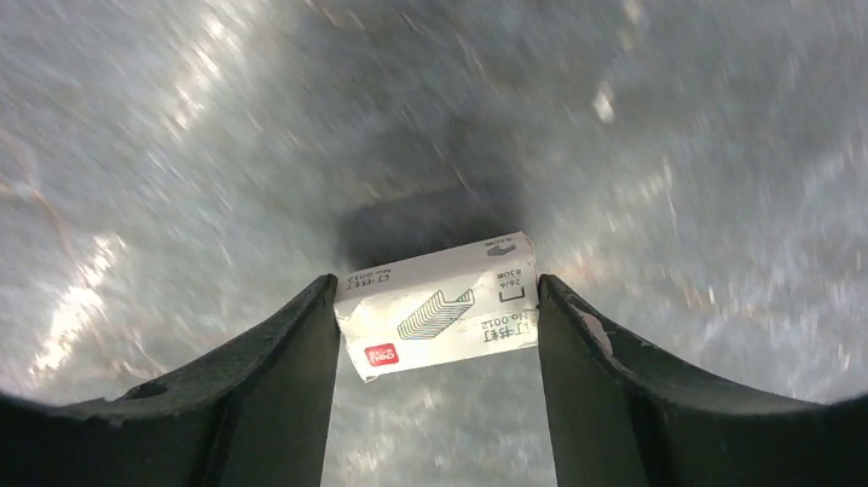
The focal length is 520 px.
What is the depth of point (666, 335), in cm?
18.7
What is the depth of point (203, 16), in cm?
11.6
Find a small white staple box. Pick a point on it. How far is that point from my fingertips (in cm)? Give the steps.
Where the fingertips would meet: at (439, 287), depth ≈ 14.9 cm
Small white staple box: at (432, 309), depth ≈ 13.8 cm
Forward = object depth − fingertip depth = 13.8 − 14.9 = -1.1 cm
Right of the fingertips ≈ -0.2 cm
Down from the fingertips ≈ 0.5 cm
Straight-line distance = √(forward² + right² + down²) = √((-1.1)² + (-0.2)² + 0.5²) = 1.2 cm
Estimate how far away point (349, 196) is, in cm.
14.5
